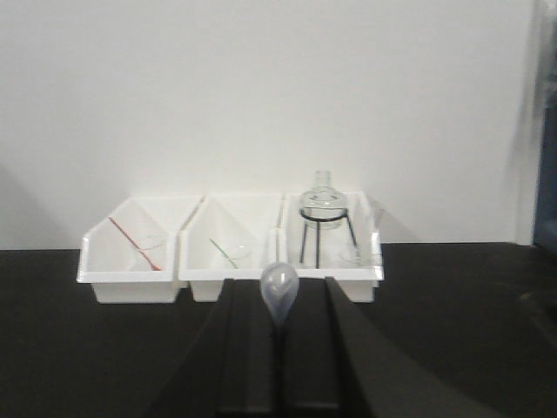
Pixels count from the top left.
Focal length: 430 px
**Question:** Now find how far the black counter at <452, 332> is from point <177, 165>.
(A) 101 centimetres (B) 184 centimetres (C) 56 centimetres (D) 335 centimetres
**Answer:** C

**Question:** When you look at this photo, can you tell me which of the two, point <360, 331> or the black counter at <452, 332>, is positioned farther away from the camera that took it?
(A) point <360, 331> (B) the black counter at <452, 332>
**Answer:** B

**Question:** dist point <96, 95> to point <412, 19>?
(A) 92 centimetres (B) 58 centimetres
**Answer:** B

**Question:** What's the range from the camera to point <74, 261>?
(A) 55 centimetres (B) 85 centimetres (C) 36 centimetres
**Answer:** B

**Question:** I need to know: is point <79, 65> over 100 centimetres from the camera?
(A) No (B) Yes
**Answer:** A

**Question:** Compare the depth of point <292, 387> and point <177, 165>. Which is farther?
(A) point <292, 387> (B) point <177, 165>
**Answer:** B

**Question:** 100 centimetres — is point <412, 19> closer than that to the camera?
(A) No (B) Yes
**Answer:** B

